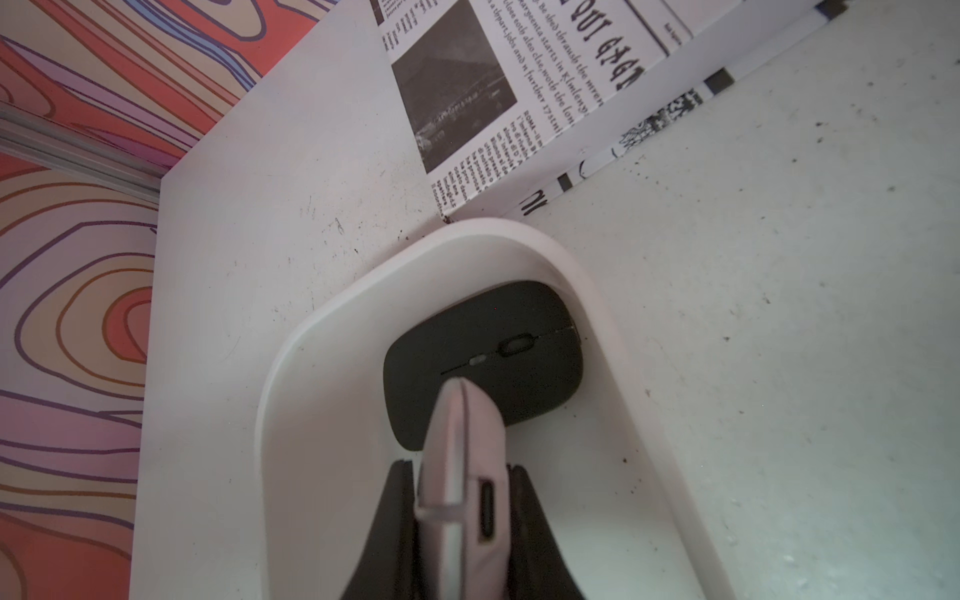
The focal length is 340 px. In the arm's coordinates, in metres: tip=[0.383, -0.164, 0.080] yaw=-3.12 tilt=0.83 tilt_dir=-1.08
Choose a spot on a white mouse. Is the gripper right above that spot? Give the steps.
White mouse: pixel (461, 509)
Where the gripper would land: (482, 484)
Gap right in the picture ~ 0.011 m (measured parallel to the ground, though from here the point appears left of the landing spot)
Gap up in the picture ~ 0.004 m
Picture right, in the arm's axes = (cos(yaw), sin(yaw)) = (cos(-3.12), sin(-3.12)) = (-1.000, -0.022)
Picture up, in the arm's axes = (-sin(yaw), cos(yaw)) = (0.022, -1.000)
Move = gap right * picture right + gap up * picture up = 0.011 * (-1.000, -0.022) + 0.004 * (0.022, -1.000) = (-0.011, -0.004) m
Target = tip + move = (0.383, -0.164) + (-0.011, -0.004) = (0.372, -0.168) m
Length of the move = sqrt((-0.011)**2 + (-0.004)**2) = 0.012 m
Lined up (within 0.02 m)? 0.012 < 0.02, so yes
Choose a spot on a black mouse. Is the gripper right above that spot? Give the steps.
Black mouse: pixel (504, 340)
Where the gripper would land: (482, 484)
Gap right in the picture ~ -0.010 m (measured parallel to the ground, though from here the point appears right of the landing spot)
Gap up in the picture ~ 0.044 m
Picture right, in the arm's axes = (cos(yaw), sin(yaw)) = (cos(-3.12), sin(-3.12)) = (-1.000, -0.022)
Picture up, in the arm's axes = (-sin(yaw), cos(yaw)) = (0.022, -1.000)
Move = gap right * picture right + gap up * picture up = -0.010 * (-1.000, -0.022) + 0.044 * (0.022, -1.000) = (0.011, -0.044) m
Target = tip + move = (0.383, -0.164) + (0.011, -0.044) = (0.394, -0.208) m
Length of the move = sqrt(0.011**2 + (-0.044)**2) = 0.045 m
Lined up (within 0.02 m)? 0.045 >= 0.02, so no
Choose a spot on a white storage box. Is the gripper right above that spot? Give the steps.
White storage box: pixel (328, 448)
Where the gripper would land: (482, 484)
Gap right in the picture ~ -0.106 m
Gap up in the picture ~ -0.003 m
Picture right, in the arm's axes = (cos(yaw), sin(yaw)) = (cos(-3.12), sin(-3.12)) = (-1.000, -0.022)
Picture up, in the arm's axes = (-sin(yaw), cos(yaw)) = (0.022, -1.000)
Move = gap right * picture right + gap up * picture up = -0.106 * (-1.000, -0.022) + (-0.003) * (0.022, -1.000) = (0.106, 0.005) m
Target = tip + move = (0.383, -0.164) + (0.106, 0.005) = (0.489, -0.159) m
Length of the move = sqrt(0.106**2 + 0.005**2) = 0.106 m
Lined up (within 0.02 m)? 0.106 >= 0.02, so no
